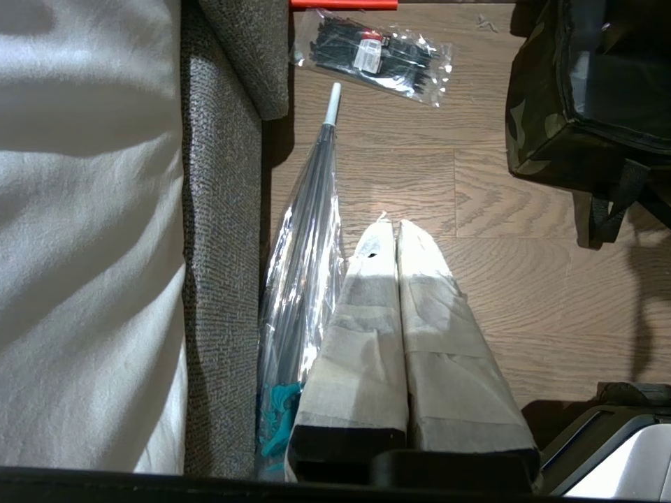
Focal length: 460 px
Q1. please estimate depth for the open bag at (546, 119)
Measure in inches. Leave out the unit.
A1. 21.3

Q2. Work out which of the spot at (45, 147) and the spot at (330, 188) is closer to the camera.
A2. spot at (45, 147)

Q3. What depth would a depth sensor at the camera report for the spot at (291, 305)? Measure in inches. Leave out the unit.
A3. 23.3

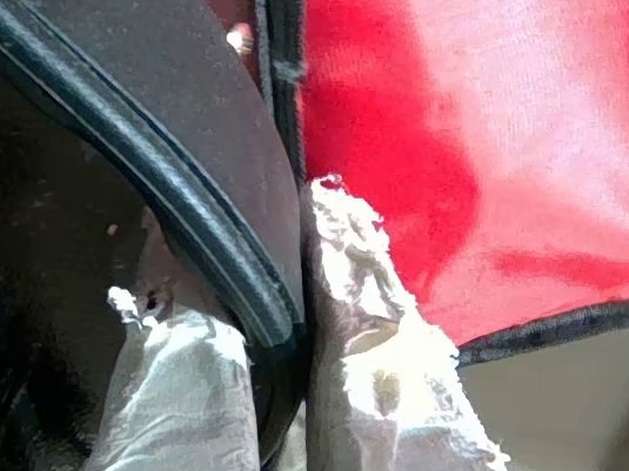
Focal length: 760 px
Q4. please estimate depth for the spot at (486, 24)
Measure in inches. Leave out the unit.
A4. 8.8

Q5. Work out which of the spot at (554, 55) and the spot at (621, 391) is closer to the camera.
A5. spot at (554, 55)

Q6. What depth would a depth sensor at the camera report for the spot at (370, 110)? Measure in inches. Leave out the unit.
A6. 8.8

